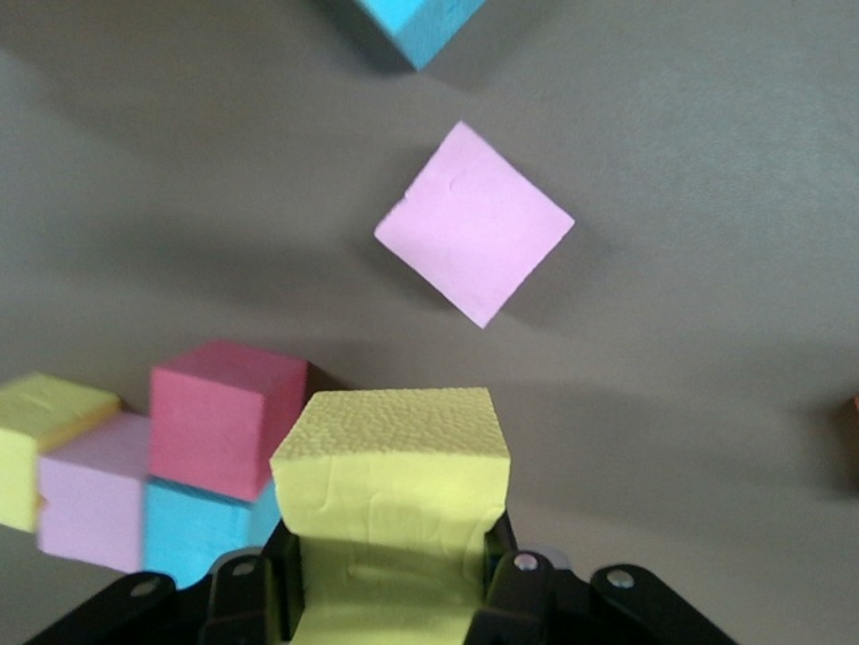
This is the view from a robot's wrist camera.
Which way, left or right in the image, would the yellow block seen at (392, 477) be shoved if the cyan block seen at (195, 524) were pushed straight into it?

right

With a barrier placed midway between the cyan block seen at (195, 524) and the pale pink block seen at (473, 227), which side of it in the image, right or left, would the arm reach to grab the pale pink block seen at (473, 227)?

right

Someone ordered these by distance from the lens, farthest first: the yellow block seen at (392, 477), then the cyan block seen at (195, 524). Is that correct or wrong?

wrong

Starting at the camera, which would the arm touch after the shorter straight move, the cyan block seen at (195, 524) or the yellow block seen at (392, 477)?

the yellow block

